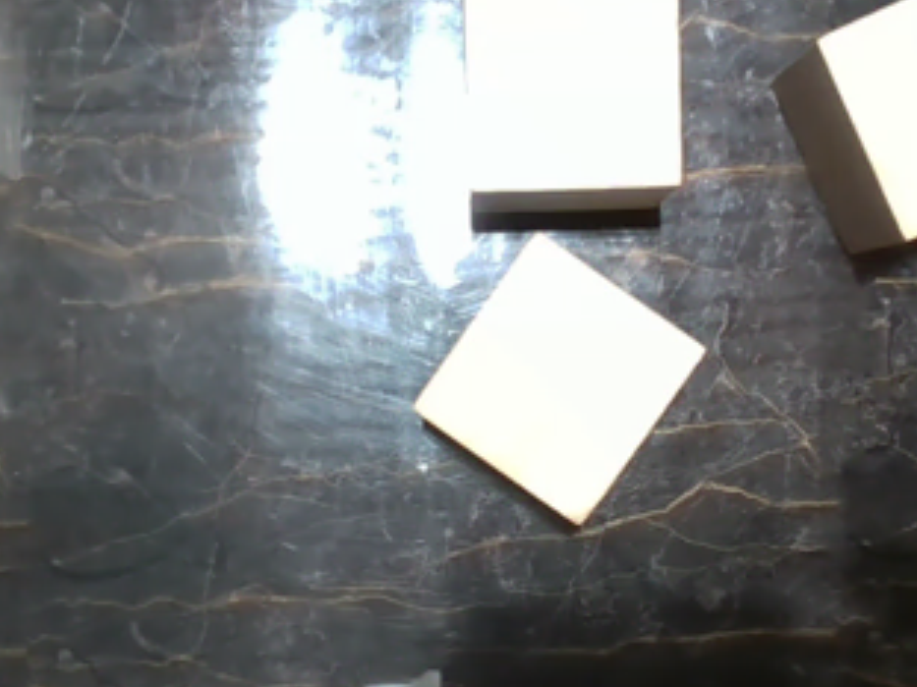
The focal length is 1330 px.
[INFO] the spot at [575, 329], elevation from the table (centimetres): 5.7
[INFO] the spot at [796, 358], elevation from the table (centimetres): 0.0
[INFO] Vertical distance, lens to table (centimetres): 42.5
